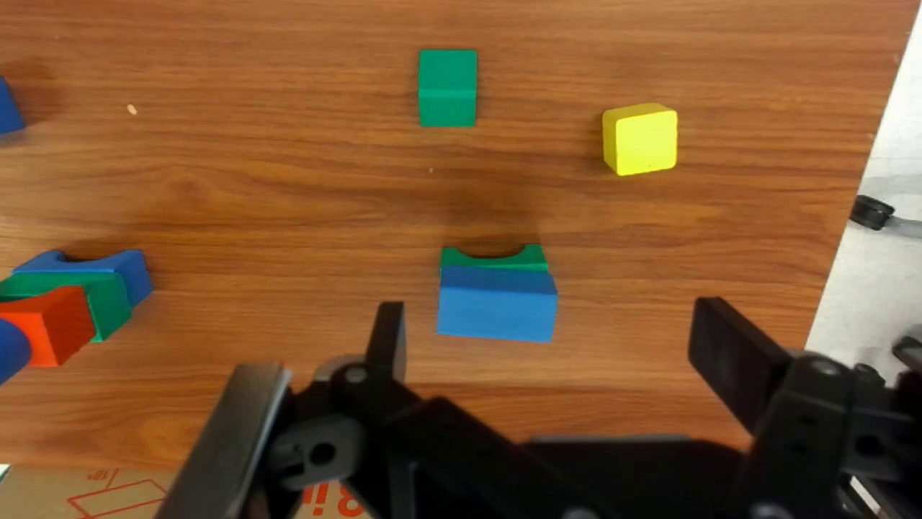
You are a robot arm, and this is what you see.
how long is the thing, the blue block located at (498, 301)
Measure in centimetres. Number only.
6.0
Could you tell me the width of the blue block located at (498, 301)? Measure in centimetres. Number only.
3.7
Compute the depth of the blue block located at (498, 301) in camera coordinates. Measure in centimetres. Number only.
27.1
